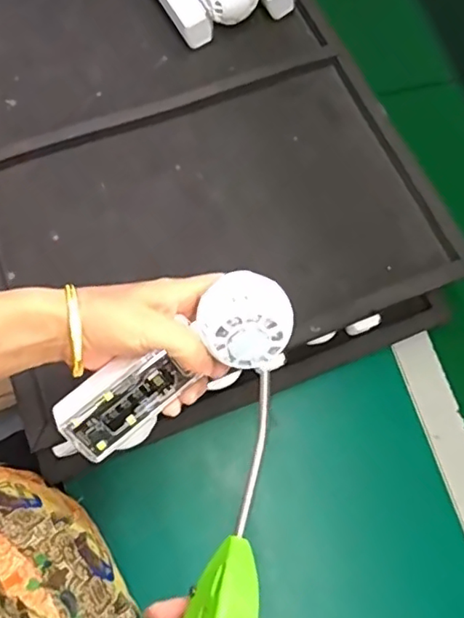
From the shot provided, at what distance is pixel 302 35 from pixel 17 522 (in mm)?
552

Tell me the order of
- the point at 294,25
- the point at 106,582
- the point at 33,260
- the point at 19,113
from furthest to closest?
the point at 294,25, the point at 19,113, the point at 33,260, the point at 106,582

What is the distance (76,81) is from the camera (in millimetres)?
573

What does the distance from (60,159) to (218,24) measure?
9.29 inches

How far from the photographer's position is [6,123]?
1.817 feet

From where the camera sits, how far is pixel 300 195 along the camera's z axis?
1.808 ft

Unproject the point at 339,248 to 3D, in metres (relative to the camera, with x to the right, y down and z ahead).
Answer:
(0.100, -0.057, 0.533)

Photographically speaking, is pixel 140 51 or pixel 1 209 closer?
pixel 1 209

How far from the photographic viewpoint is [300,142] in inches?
22.54

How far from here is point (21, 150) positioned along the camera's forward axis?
535 millimetres

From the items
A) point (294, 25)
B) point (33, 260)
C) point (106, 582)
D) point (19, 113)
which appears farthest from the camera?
point (294, 25)

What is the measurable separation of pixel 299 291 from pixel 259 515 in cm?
21.8

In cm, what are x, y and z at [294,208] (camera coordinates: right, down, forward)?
(6.0, -9.7, 54.4)

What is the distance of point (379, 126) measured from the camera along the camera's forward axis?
59.1 centimetres

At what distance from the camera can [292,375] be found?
0.575 m

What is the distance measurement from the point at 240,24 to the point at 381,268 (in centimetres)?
31.6

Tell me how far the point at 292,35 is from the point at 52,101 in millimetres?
272

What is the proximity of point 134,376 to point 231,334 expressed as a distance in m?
0.077

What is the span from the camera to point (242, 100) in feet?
1.891

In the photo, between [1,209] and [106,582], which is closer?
[106,582]

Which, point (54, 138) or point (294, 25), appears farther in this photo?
point (294, 25)

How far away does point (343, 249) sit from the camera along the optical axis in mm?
534

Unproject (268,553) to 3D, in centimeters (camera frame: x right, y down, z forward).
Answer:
(3.2, 22.4, 54.8)
